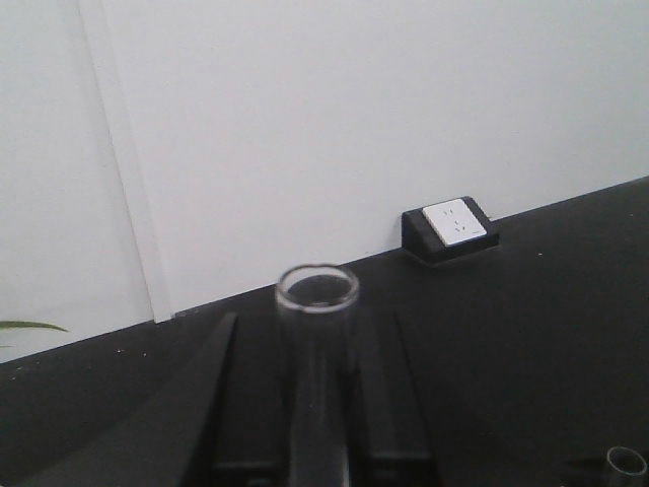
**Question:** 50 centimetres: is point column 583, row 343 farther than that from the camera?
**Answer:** Yes

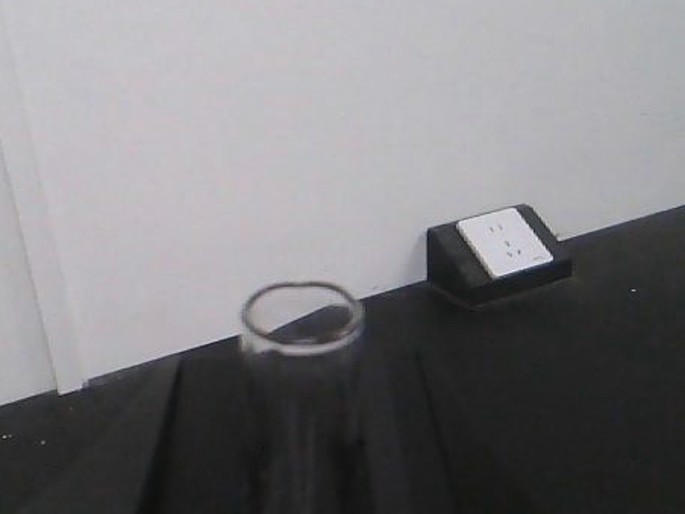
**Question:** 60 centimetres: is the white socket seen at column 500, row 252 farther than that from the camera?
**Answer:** Yes

